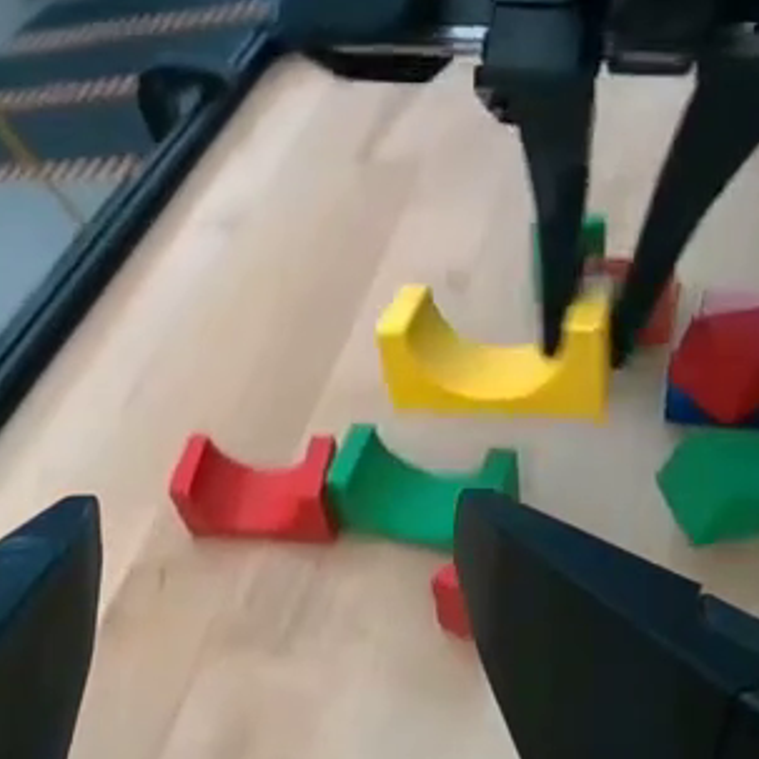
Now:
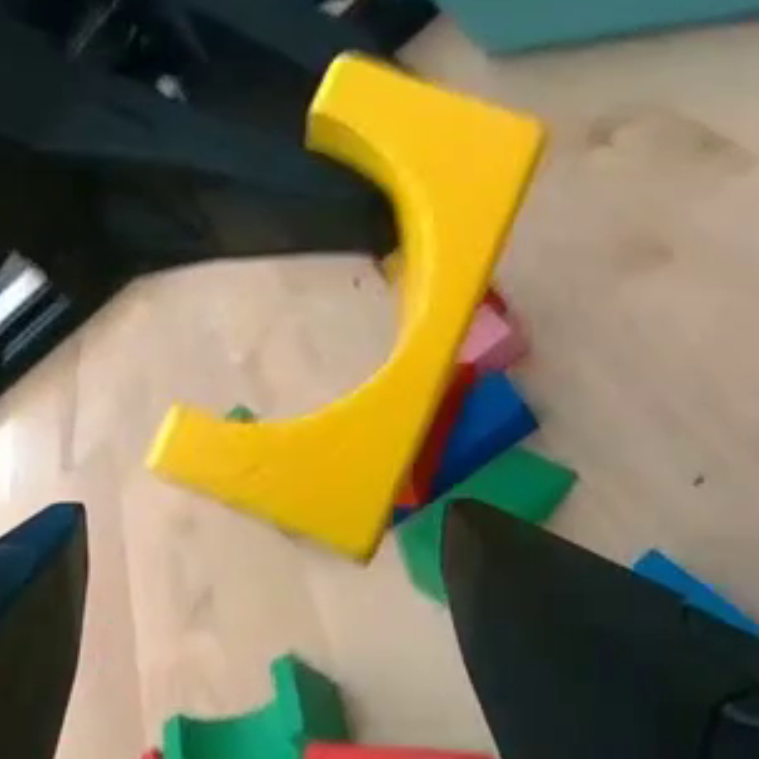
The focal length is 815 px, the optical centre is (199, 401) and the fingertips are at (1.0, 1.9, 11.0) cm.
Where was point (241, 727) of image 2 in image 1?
[417, 478]
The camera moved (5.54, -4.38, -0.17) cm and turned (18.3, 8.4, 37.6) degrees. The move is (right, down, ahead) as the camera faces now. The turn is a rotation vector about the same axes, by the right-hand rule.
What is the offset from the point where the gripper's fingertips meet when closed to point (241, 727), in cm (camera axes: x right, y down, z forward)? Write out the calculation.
Same point in image 1: (417, 478)
Lens distortion: small
Corrected for the turn = (417, 478) rotated by (-18.3, -8.4, -37.6) degrees = (394, 612)
Parallax in x = 394 - 241 = 153 px
Pixels from centre = 394 - 199 = 195 px
Depth = (focal length * move right - pixels from centre * move ahead) / parallax = (815 * 5.54 - 195 * (-0.17)) / 153 = (4515.1 - (-33.15)) / 153 = 4548.25 / 153 = 29.7 cm
Right of the camera = (x - centre x) * depth / focal length = (241 - 199) * 29.7 / 815 = 1.5 cm
Down from the camera = (y - centre y) * depth / focal length = (727 - 401) * 29.7 / 815 = 11.9 cm
Offset = (right, down, depth) - fingertips = (1.5, 11.9, 29.7) - (1.0, 1.9, 11.0) = (0.5, 10.0, 18.7) cm
Is that point where the fingertips would close? no
